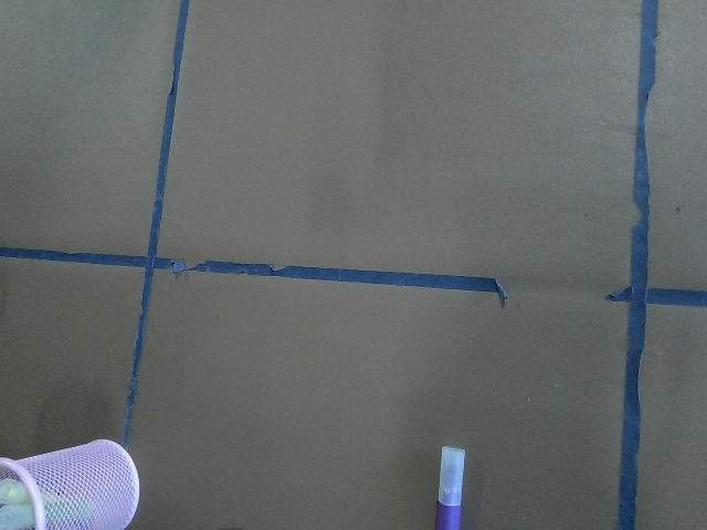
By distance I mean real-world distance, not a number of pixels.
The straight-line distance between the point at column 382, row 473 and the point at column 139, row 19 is 48.3 cm.
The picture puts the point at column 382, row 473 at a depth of 37.3 cm.
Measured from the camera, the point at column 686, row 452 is 31.4 cm away.
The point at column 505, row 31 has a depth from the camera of 38.6 cm.
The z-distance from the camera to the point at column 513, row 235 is 36.5 cm.
